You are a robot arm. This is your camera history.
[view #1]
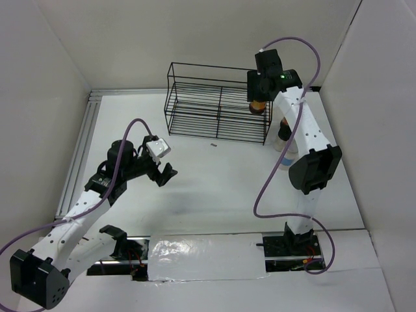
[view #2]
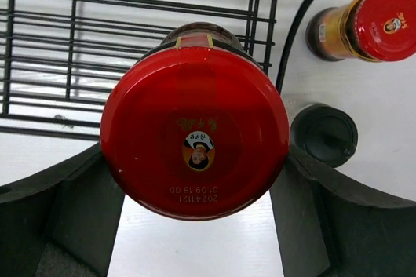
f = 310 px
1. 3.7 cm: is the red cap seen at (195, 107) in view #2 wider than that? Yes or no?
yes
